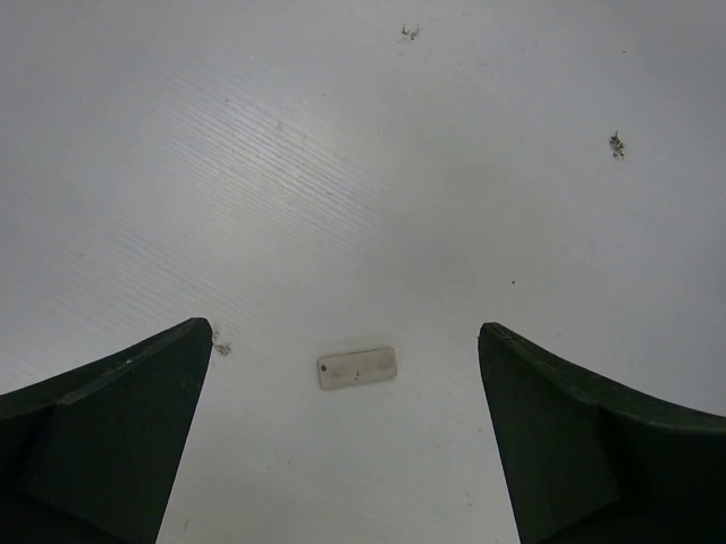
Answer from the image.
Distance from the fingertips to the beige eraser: 6.3 inches.
